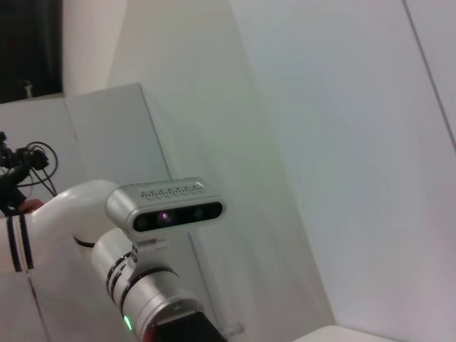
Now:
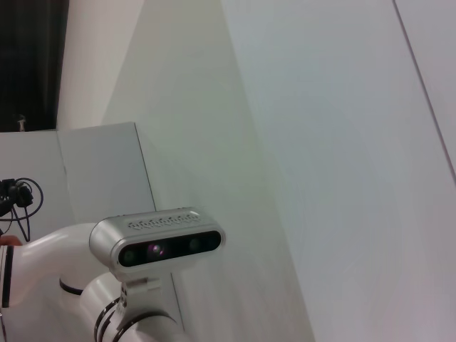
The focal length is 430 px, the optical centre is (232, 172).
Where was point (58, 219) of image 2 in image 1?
[74, 184]
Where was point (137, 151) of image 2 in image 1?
[144, 112]
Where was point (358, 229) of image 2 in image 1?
[361, 182]
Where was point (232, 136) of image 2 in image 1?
[237, 93]
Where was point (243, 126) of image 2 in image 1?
[246, 83]
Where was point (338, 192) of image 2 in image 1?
[340, 148]
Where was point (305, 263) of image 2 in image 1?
[312, 217]
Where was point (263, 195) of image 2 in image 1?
[271, 151]
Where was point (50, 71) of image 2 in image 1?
[51, 33]
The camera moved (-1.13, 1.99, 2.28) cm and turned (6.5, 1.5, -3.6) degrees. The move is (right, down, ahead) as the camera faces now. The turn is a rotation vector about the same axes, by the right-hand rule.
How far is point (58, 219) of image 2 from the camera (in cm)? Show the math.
Match in image 1: (74, 184)
Lens distortion: small
Corrected for the turn = (74, 184) rotated by (-6.5, -1.5, 3.6) degrees = (58, 223)
Parallax in y = 223 - 219 = 4 px, too small to triangulate
Estimated depth: about 197.0 cm
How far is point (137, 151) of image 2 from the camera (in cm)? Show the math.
Match in image 1: (144, 112)
Lens distortion: small
Corrected for the turn = (144, 112) rotated by (-6.5, -1.5, 3.6) degrees = (136, 155)
Parallax in y = 155 - 151 = 4 px, too small to triangulate
Estimated depth: about 212.6 cm
